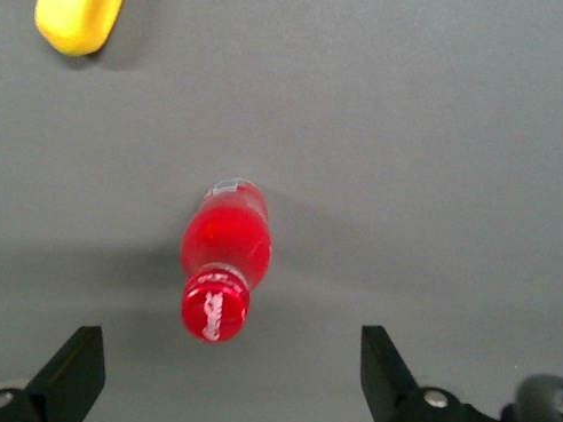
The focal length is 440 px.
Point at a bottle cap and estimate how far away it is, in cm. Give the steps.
Location: (217, 292)
Edge pixels: (215, 267), (215, 342)
Size in pixels = 342 - 267 = 75 px
Actual size ~ 2.9 cm
Distance = focal length * actual size / size in pixels = 440 * 2.9 / 75 = 17.0 cm
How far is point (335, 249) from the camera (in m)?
0.362
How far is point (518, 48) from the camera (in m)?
0.341
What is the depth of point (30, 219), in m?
0.350
